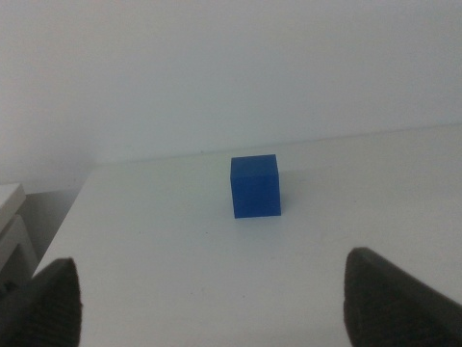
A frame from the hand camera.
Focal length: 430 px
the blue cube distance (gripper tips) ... 34.1 cm
